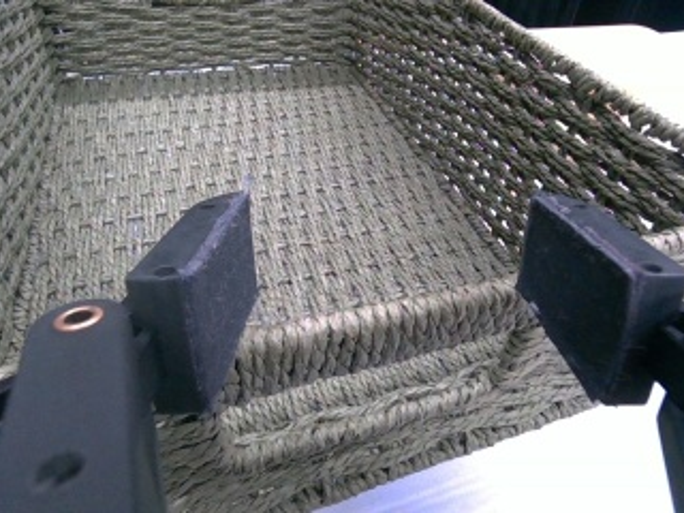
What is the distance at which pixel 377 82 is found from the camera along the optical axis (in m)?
0.398

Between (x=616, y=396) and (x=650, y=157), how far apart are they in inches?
5.08

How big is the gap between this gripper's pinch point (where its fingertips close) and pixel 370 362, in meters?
0.029

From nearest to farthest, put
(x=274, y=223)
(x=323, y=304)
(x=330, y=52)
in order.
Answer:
(x=323, y=304) → (x=274, y=223) → (x=330, y=52)

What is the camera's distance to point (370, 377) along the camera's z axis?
0.210m

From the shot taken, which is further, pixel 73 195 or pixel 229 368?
pixel 73 195

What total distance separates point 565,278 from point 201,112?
0.340 metres

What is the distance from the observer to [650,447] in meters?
0.197

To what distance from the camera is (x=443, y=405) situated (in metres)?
0.140

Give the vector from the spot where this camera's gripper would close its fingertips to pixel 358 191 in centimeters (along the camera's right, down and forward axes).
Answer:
(0.1, -3.9, 20.1)

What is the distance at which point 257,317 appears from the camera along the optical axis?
231 mm

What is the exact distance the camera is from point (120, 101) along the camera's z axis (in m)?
0.373

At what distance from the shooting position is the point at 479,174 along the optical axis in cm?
27.8

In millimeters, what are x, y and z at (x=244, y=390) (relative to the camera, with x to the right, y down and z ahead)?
(-20, 28, 97)

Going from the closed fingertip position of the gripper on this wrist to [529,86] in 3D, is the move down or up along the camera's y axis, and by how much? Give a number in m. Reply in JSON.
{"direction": "up", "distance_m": 0.079}

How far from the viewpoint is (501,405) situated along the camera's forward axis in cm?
18.8

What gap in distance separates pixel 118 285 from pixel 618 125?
24.1cm

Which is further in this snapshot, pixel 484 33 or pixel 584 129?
pixel 484 33

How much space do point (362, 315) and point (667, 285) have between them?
0.056 meters

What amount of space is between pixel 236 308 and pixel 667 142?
6.46 inches

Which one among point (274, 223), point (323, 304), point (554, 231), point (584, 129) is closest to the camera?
point (554, 231)

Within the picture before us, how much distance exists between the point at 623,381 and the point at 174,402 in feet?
0.250

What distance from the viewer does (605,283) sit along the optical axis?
0.076m

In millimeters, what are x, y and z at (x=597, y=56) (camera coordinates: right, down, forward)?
(311, -244, 547)

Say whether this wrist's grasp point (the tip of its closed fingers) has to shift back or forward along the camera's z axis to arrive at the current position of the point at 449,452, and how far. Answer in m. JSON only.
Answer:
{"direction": "forward", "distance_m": 0.079}

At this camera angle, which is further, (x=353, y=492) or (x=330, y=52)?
(x=330, y=52)

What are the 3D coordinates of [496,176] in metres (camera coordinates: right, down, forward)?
(0.089, -0.046, 0.262)
